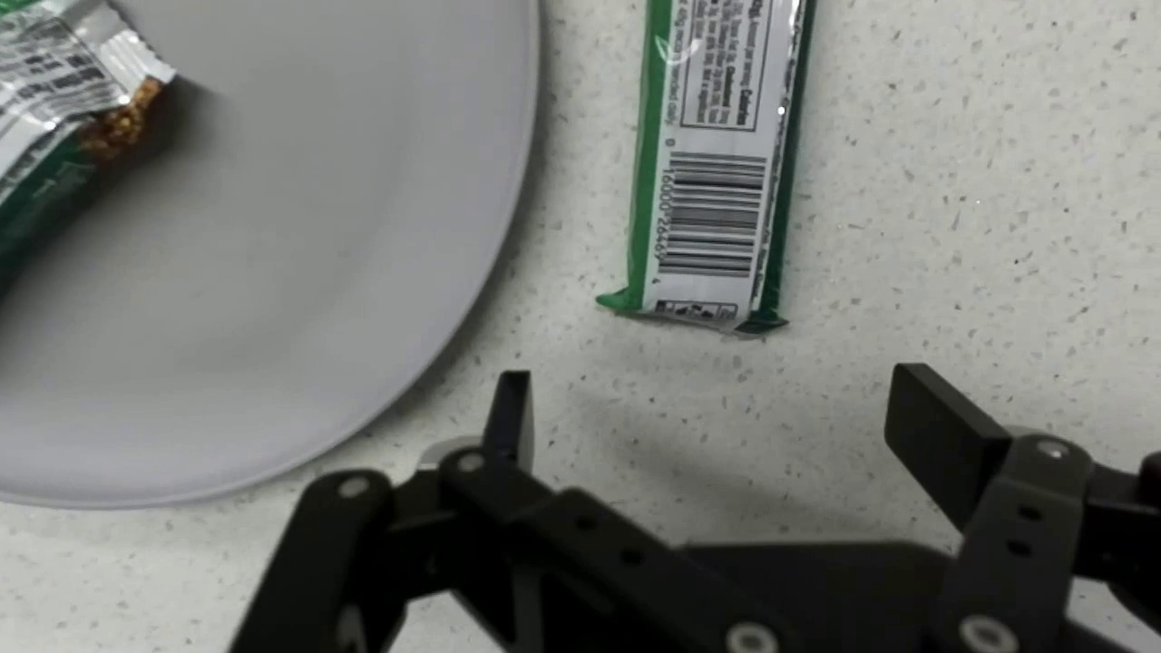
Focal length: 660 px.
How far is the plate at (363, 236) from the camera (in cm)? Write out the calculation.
True size ≈ 13.4 cm
Opposite edges: (41, 254), (498, 254)
Size in pixels = 498 - 41 = 457 px
Depth = focal length × true size / size in pixels = 660 × 13.4 / 457 = 19.4 cm
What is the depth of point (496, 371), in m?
0.21
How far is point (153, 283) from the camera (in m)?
0.20
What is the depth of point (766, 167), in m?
0.17
